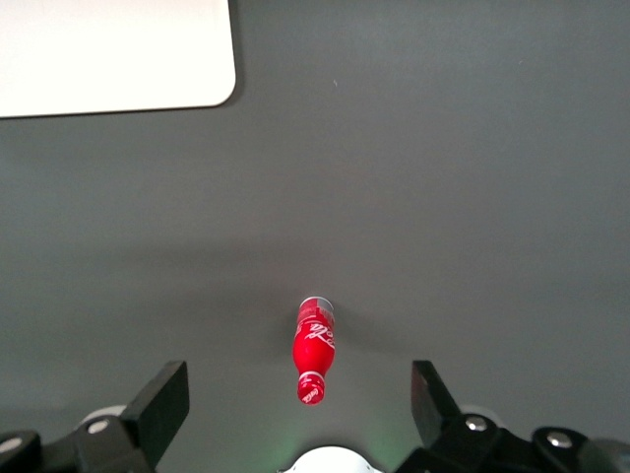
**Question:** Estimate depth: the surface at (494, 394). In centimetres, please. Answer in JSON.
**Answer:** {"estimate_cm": 61.4}

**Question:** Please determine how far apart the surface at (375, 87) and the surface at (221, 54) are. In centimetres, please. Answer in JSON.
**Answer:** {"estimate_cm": 19.9}

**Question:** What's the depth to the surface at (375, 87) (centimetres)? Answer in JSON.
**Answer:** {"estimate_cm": 48.7}

